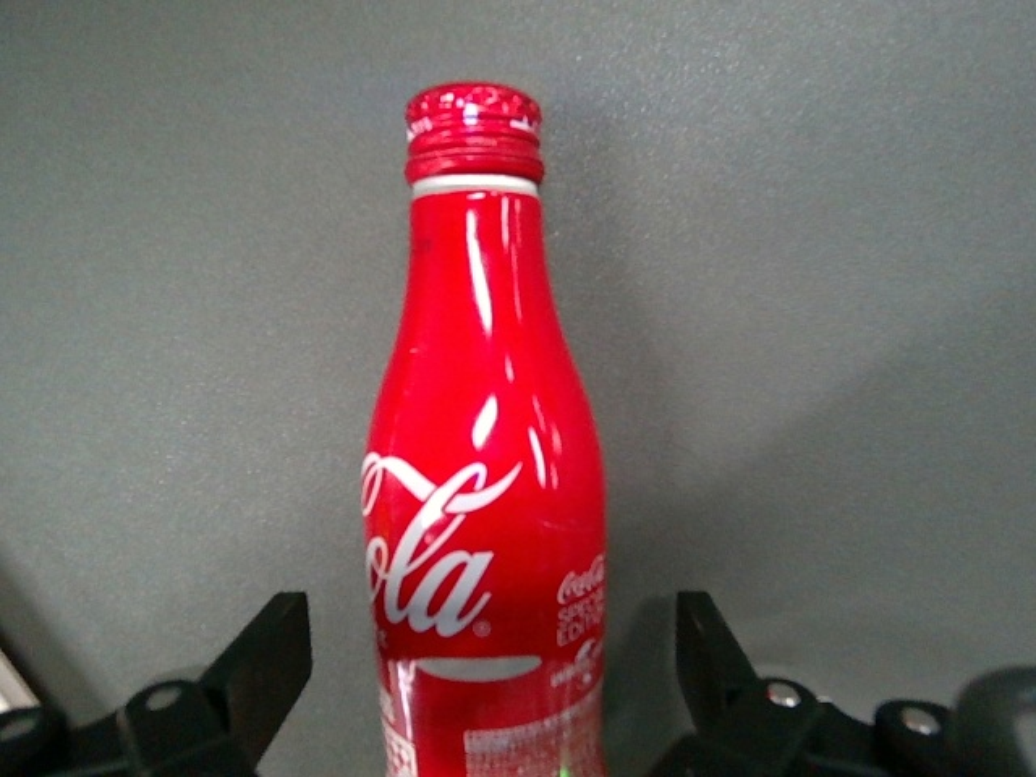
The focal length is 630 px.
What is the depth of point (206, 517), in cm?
17.0
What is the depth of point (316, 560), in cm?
16.9
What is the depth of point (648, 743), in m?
0.166
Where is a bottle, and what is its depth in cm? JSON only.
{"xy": [483, 478], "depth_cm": 10.9}
